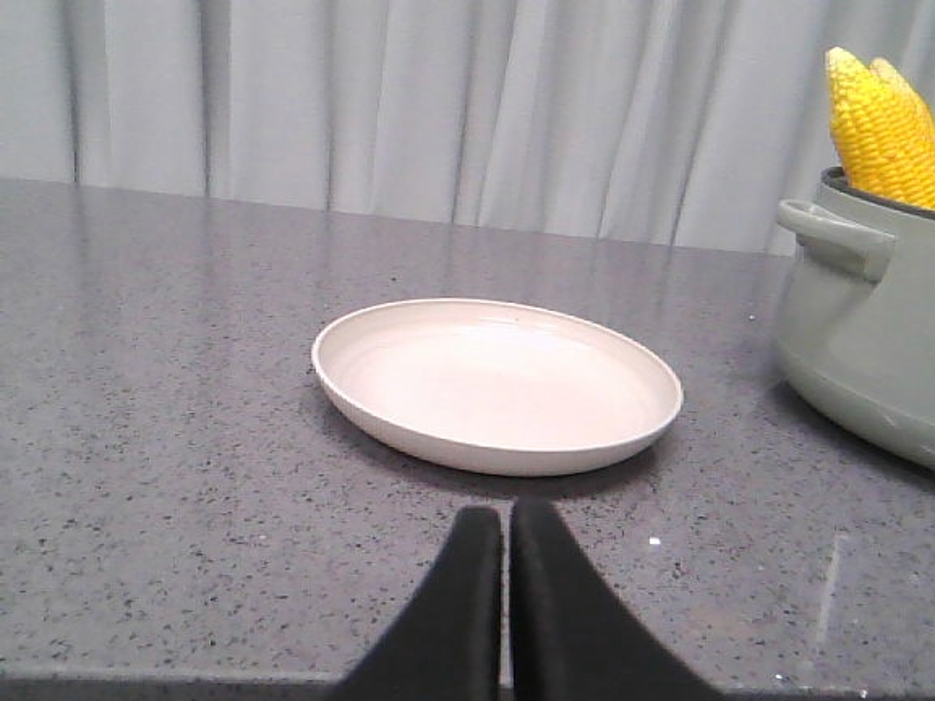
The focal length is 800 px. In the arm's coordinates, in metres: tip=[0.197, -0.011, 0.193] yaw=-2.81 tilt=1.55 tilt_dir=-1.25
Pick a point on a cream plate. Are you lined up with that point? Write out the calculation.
Cream plate: pixel (496, 381)
Going straight down, the gripper lands: below the image
Offset right in the image ~ 0.018 m
Offset up in the image ~ 0.320 m
Image right, in the arm's axes = (cos(yaw), sin(yaw)) = (cos(-2.81), sin(-2.81)) = (-0.946, -0.326)
Image up, in the arm's axes = (-sin(yaw), cos(yaw)) = (0.326, -0.946)
Move = offset right * image right + offset up * image up = 0.018 * (-0.946, -0.326) + 0.320 * (0.326, -0.946) = (0.087, -0.309) m
New position = tip + move = (0.197, -0.011) + (0.087, -0.309) = (0.284, -0.320) m
Distance to move = sqrt(0.087**2 + (-0.309)**2) = 0.321 m
Lined up (within 0.02 m)? 0.321 >= 0.02, so no
